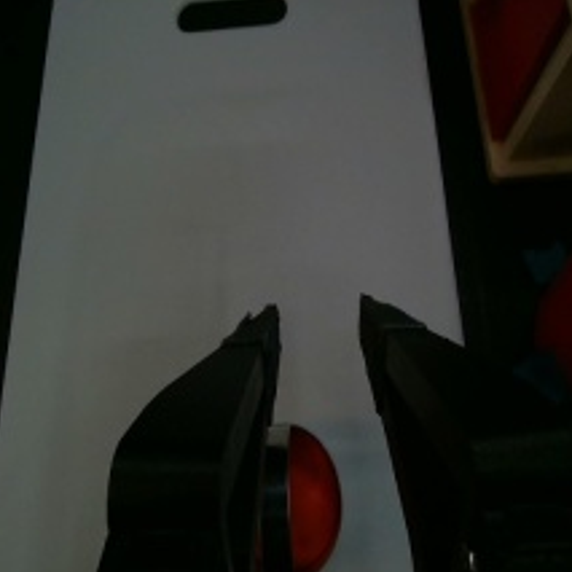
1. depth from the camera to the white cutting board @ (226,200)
Approx. 0.262 meters
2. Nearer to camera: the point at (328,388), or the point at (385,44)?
The point at (328,388)
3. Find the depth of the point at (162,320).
Approx. 0.247 meters
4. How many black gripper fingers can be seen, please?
Two fingers.
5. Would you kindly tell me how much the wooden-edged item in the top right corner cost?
I'm sorry, but I can't tell its price from the photo.
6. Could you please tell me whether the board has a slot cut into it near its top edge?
Yes, it does.
